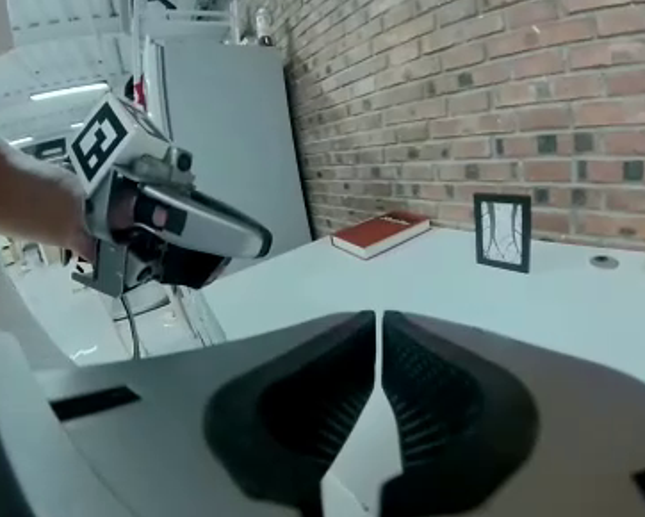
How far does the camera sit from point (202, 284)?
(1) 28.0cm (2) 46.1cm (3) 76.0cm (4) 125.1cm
(1)
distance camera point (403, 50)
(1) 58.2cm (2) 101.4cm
(1)
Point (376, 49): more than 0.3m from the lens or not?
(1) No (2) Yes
(2)
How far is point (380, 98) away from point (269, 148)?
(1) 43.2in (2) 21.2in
(2)
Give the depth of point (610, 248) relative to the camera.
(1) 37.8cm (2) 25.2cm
(1)
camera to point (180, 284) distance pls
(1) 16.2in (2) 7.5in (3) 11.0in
(3)
